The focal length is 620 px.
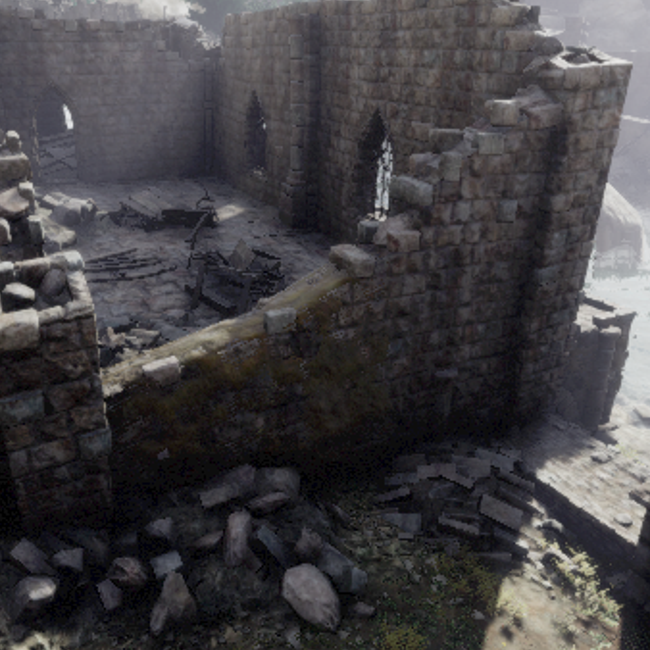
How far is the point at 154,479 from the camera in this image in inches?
393

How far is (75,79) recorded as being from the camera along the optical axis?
24197 mm

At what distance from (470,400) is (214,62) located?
20184 mm

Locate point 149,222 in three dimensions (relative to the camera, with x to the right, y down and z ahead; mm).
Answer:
(-6097, -3566, 20616)

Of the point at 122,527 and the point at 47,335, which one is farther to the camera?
the point at 122,527

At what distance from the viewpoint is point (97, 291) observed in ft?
49.1

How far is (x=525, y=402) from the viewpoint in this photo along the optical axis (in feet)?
44.6

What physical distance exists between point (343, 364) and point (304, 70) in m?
11.3

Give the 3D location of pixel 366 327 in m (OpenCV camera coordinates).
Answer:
(0.70, 0.03, 11.01)

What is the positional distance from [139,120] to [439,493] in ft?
70.6

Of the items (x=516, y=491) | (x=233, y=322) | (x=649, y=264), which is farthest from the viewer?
(x=649, y=264)

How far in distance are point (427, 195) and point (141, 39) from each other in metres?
19.9

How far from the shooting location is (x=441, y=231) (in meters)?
11.0

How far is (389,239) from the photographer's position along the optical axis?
34.8ft

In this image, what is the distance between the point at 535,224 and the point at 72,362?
8708mm

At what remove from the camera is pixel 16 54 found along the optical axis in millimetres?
22826

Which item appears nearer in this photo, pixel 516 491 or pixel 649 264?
pixel 516 491

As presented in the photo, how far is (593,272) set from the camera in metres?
33.3

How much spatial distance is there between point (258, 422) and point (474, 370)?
479 centimetres

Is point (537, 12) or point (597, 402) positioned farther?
point (597, 402)

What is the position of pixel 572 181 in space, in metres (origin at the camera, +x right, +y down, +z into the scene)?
(4.51, -2.67, 11.56)

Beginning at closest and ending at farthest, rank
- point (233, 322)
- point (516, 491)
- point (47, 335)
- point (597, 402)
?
point (47, 335), point (233, 322), point (516, 491), point (597, 402)

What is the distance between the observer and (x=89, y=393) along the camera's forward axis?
8.42 meters
